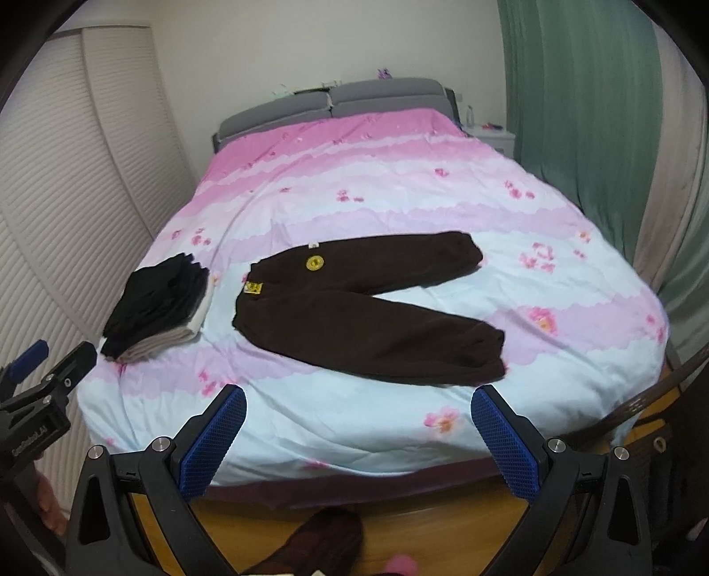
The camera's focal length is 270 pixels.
Check whether the distance from the camera to point (x=174, y=166) is below 3200 millimeters. yes
Which is more close to camera, point (x=268, y=120) or point (x=333, y=377)? point (x=333, y=377)
Find the depth of point (x=190, y=206). about 1132 millimeters
distance camera point (x=537, y=372) about 399 millimeters
distance from point (x=170, y=322) to point (x=537, y=372)? about 779 millimeters
